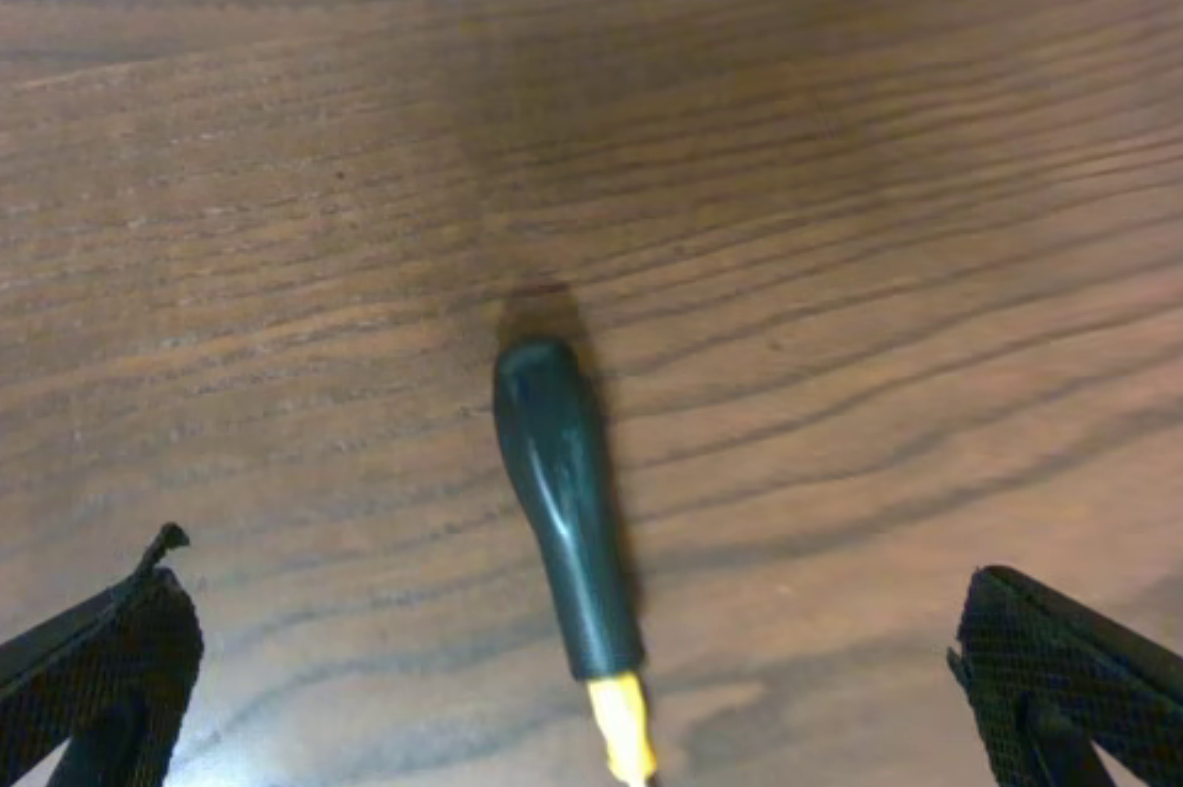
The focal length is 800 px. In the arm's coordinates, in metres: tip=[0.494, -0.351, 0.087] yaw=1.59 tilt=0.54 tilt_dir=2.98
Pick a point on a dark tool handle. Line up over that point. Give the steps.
Dark tool handle: at (547, 407)
Where the gripper would land: (531, 538)
Offset right in the image ~ 0.003 m
Offset up in the image ~ 0.029 m
Image right, in the arm's axes = (cos(yaw), sin(yaw)) = (cos(1.59), sin(1.59)) = (-0.019, 1.000)
Image up, in the arm's axes = (-sin(yaw), cos(yaw)) = (-1.000, -0.019)
Move = offset right * image right + offset up * image up = 0.003 * (-0.019, 1.000) + 0.029 * (-1.000, -0.019) = (-0.029, 0.002) m
Target = tip + move = (0.494, -0.351) + (-0.029, 0.002) = (0.465, -0.349) m
Distance to move = sqrt((-0.029)**2 + 0.002**2) = 0.029 m
Lined up before the move (within 0.02 m)? 0.029 >= 0.02, so no
